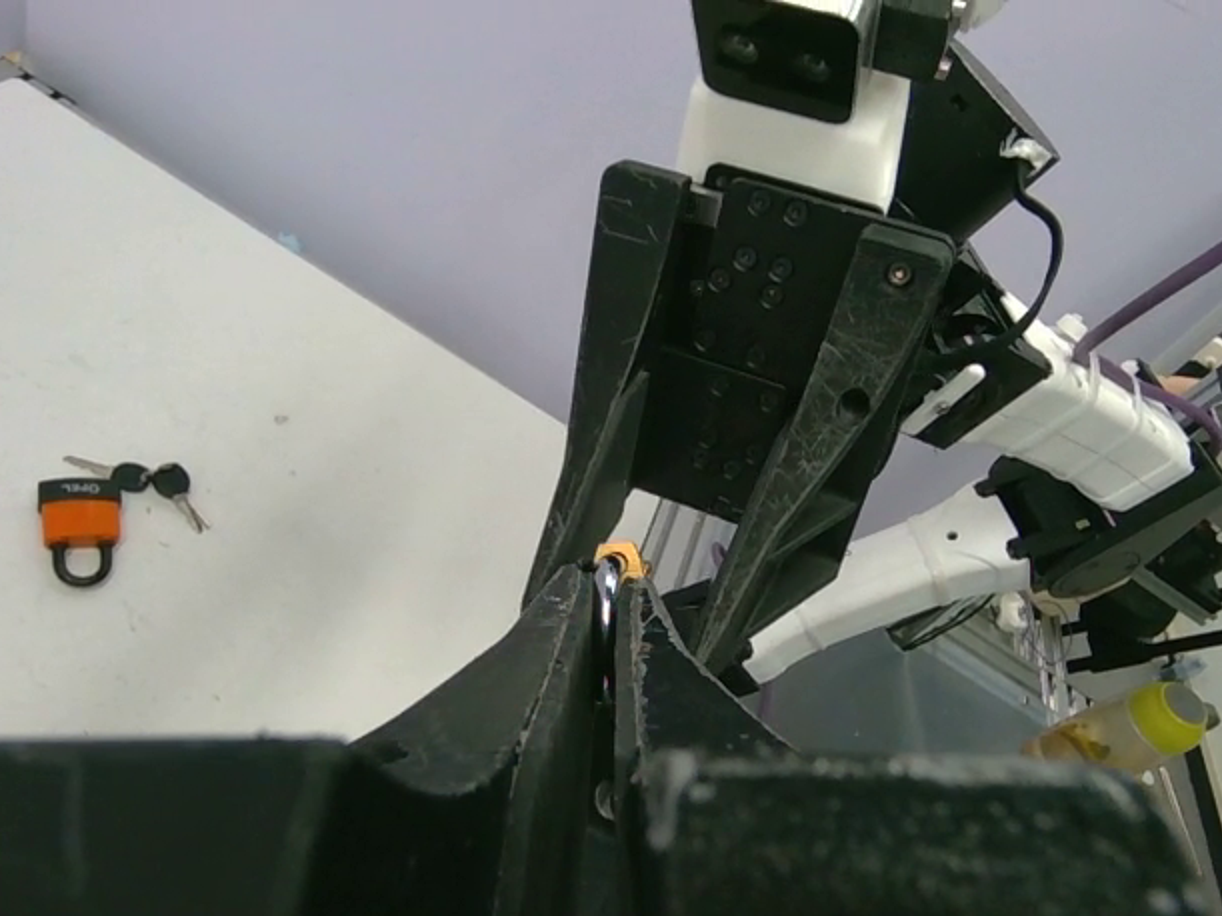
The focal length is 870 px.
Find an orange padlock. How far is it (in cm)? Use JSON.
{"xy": [79, 501], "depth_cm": 54.9}
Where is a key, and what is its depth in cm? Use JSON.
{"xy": [167, 479], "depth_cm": 60.4}
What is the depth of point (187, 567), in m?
0.583
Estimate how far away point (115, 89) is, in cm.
80.9
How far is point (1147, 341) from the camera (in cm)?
76.2
